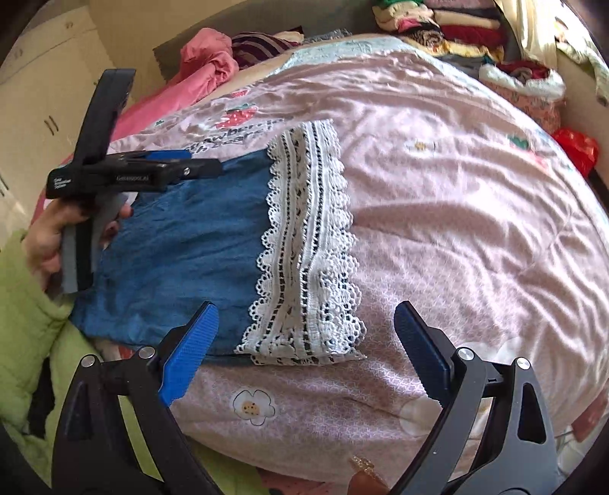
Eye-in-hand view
I want to know how far pixel [486, 139] is from the camera. Measure in centimeters. 18.1 cm
I want to know how far pixel [105, 259] is from the camera. Measure in centimeters. 23.5 cm
I want to know how far pixel [312, 158] is from the camera. Measure in centimeters. 18.8 cm
